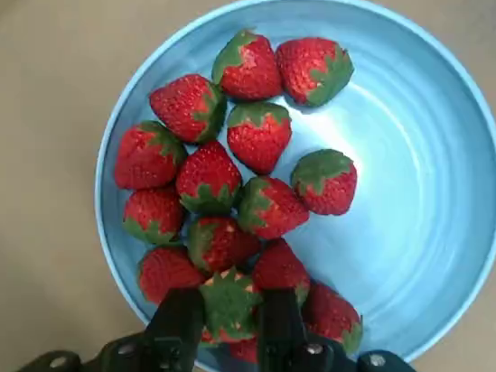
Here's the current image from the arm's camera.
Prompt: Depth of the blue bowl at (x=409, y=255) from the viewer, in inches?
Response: roughly 7 inches

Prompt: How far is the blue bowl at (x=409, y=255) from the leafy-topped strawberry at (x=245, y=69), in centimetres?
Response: roughly 13 centimetres

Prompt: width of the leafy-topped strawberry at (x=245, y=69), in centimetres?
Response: roughly 3 centimetres

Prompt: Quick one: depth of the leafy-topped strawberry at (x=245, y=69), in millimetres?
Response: roughly 151 millimetres

